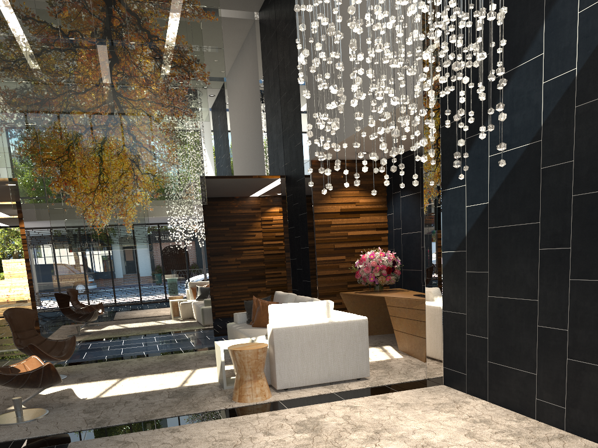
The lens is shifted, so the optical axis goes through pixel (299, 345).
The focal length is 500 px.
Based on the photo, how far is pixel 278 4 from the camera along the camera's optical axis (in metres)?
8.42

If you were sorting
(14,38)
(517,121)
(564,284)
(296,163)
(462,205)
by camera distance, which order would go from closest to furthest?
(564,284) → (517,121) → (462,205) → (14,38) → (296,163)

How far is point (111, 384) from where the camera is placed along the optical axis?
5877 millimetres

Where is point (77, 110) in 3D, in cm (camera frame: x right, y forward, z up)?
(-312, 711, 331)

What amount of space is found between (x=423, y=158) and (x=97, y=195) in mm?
5808

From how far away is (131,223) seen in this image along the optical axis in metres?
7.55

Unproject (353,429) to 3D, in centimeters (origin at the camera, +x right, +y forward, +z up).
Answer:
(41, 387, -65)

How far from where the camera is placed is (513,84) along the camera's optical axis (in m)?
3.69

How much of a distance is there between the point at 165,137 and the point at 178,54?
3.97 feet

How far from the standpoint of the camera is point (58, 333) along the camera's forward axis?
8.30 metres

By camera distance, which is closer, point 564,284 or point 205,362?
point 564,284

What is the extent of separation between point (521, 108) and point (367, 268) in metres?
3.82

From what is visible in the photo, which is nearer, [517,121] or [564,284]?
[564,284]

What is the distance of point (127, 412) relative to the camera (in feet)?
15.4

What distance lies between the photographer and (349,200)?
807 centimetres

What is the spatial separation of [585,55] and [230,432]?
3495 mm

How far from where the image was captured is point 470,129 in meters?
4.19

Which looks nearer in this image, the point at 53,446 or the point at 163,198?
the point at 53,446

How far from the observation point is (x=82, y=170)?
7232 millimetres

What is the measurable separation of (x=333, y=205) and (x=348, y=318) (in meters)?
3.42

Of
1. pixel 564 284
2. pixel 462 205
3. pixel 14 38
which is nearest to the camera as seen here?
pixel 564 284

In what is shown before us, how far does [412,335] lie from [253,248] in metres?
6.59

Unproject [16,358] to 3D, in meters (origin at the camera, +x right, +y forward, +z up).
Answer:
(-4.56, 8.11, -0.22)
